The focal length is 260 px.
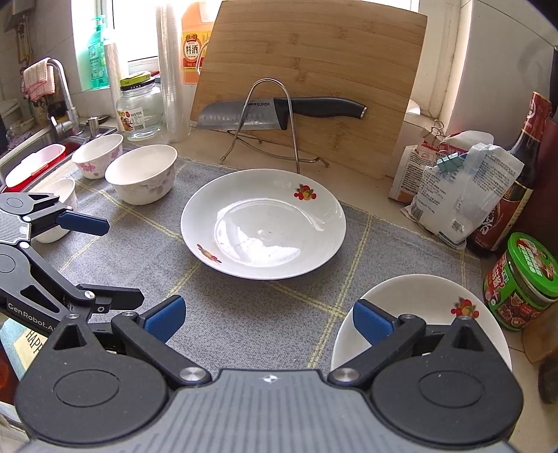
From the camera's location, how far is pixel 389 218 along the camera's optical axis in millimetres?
331

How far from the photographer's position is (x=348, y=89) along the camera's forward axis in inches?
11.25

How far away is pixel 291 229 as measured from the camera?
30.1cm

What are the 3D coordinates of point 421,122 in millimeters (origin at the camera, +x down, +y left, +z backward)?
(-191, -250, -345)

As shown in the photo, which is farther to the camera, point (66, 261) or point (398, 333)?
point (66, 261)

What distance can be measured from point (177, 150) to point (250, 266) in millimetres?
325

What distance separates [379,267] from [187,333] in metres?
0.210

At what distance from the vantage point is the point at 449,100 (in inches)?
12.07

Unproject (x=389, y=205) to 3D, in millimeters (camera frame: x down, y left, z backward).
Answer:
(-49, -176, -353)

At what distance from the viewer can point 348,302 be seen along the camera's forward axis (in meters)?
0.239

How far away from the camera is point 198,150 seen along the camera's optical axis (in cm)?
45.1

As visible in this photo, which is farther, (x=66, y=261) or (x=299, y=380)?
(x=66, y=261)

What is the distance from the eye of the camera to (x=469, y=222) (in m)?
0.256

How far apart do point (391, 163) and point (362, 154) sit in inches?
4.84

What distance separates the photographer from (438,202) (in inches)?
11.12

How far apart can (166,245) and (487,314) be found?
1.149 ft

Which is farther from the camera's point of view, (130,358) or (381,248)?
(381,248)

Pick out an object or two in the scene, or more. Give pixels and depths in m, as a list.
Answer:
- orange bottle (194,42): 0.403 m
- cutting board (310,66): 0.299 m
